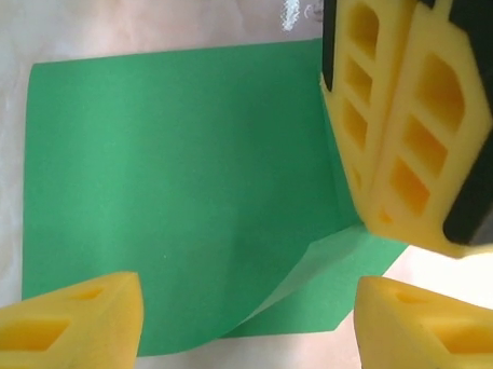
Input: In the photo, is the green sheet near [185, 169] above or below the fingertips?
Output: Above
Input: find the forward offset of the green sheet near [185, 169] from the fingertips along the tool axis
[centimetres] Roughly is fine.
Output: 5 cm
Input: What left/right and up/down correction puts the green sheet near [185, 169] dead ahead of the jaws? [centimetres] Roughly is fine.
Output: Left 2 cm and up 0 cm
